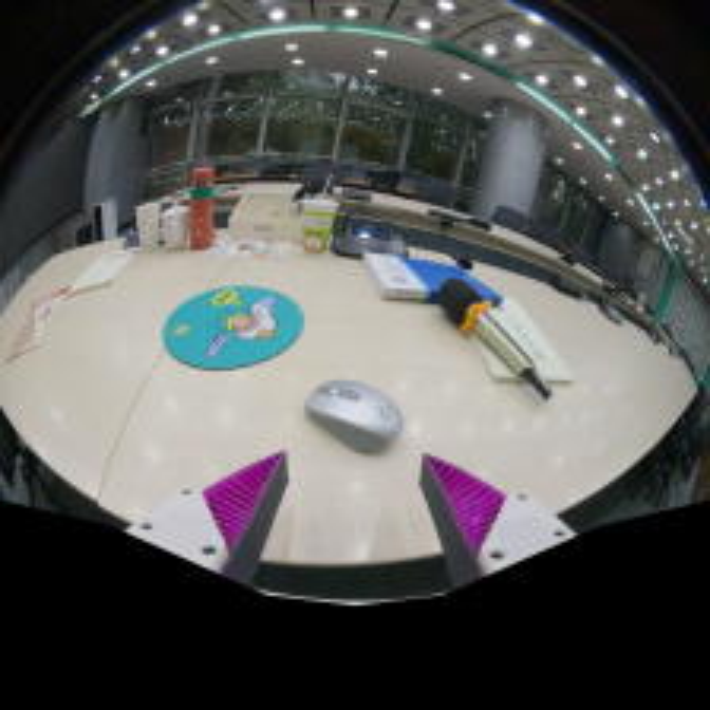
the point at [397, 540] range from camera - 191 mm
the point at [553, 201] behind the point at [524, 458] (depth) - 4158 mm
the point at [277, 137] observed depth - 3645 mm
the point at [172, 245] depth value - 583 mm
